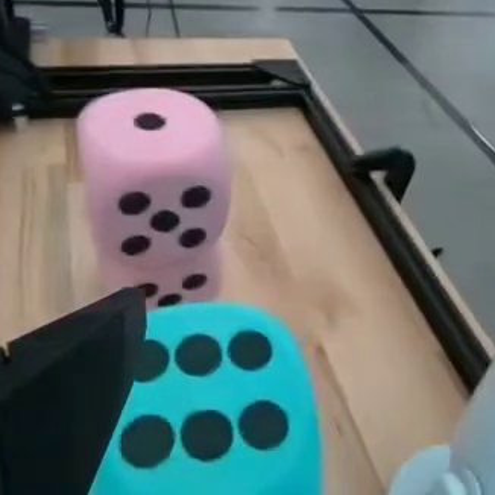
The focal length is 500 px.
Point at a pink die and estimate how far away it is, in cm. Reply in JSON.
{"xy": [149, 129], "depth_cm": 26.9}
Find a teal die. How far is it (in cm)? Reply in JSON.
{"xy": [216, 435], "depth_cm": 16.1}
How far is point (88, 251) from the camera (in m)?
0.407
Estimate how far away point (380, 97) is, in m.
2.440
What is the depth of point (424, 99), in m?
2.499
